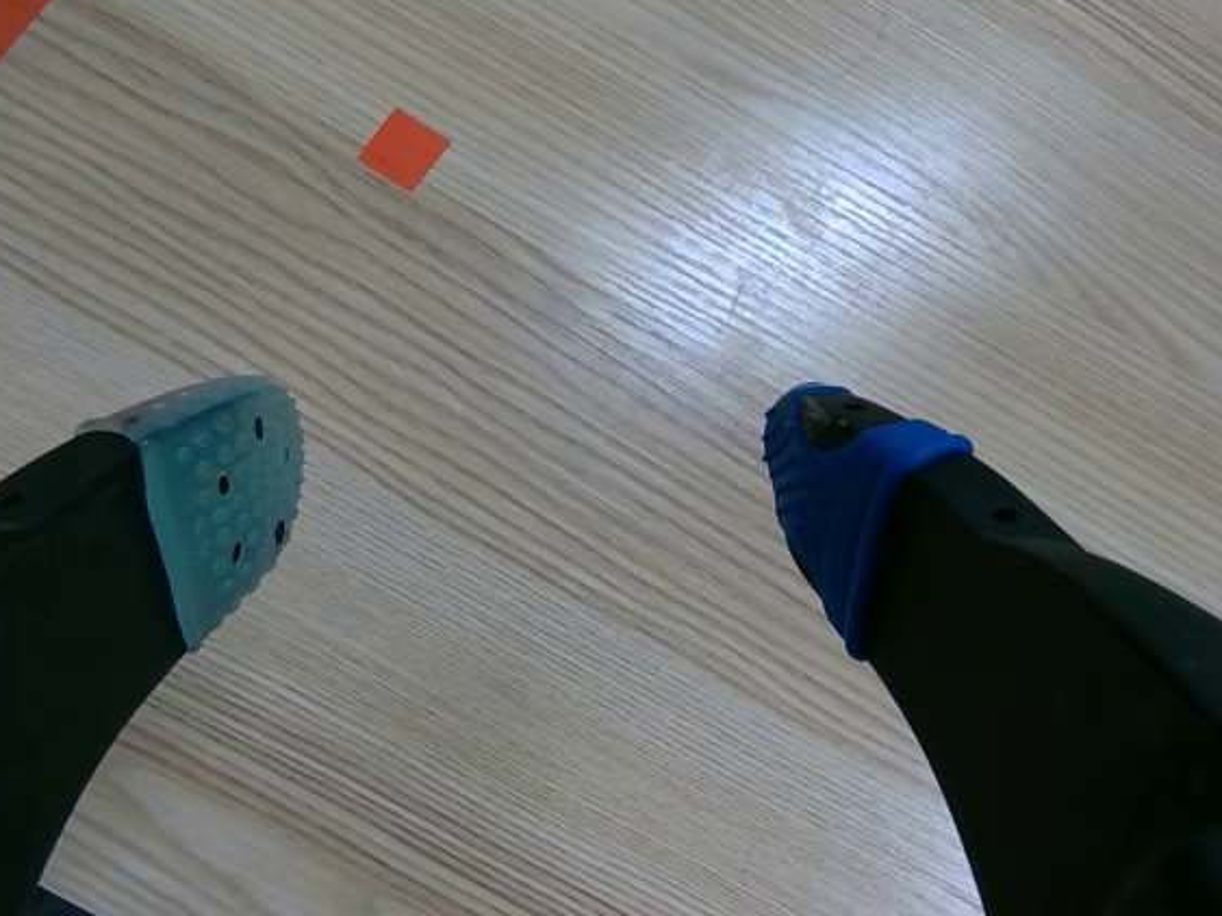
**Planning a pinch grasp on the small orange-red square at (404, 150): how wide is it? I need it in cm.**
1.9 centimeters

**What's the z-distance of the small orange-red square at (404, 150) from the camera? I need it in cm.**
25.3 centimeters

